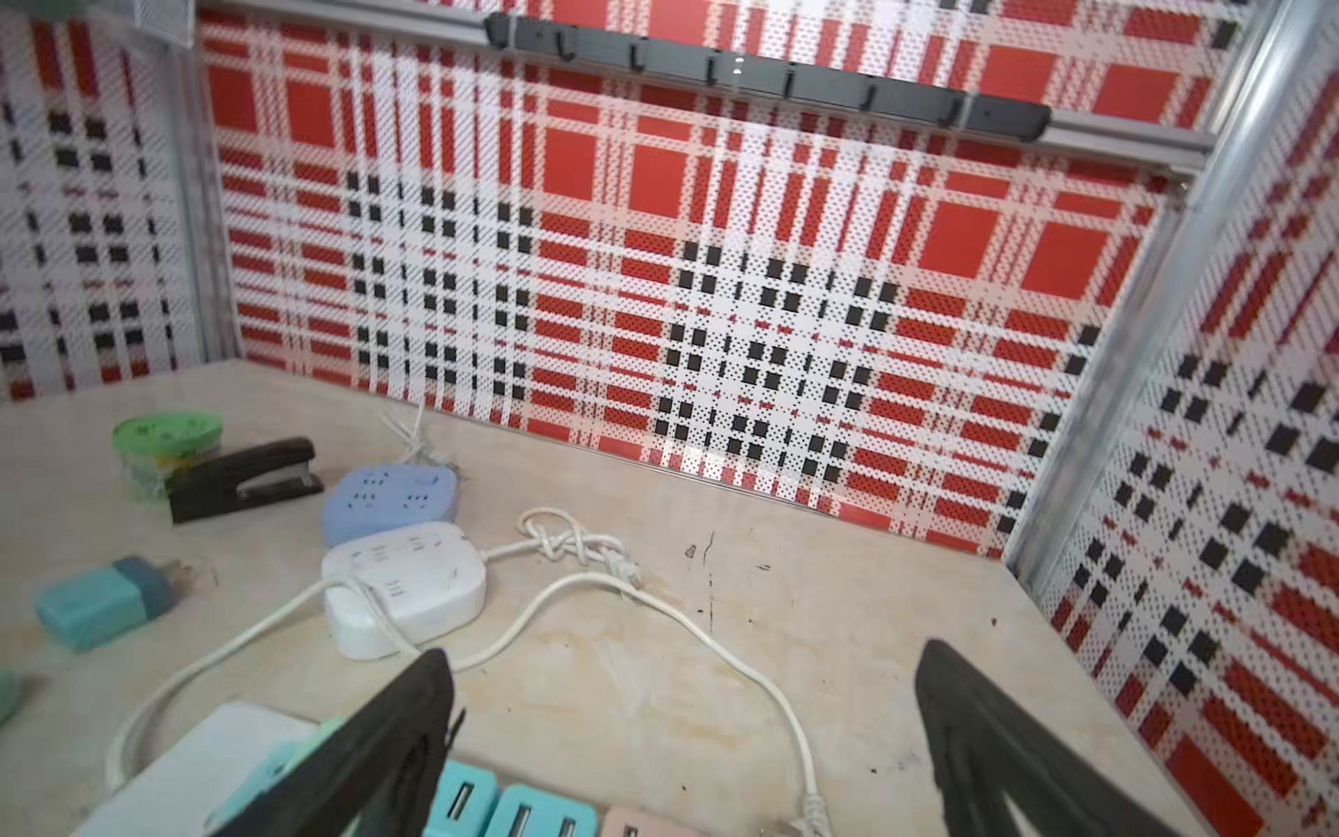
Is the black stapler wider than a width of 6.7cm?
no

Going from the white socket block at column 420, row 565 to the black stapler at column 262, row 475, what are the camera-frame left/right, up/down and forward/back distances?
left: 17.7cm, up: 5.5cm, forward: 6.4cm

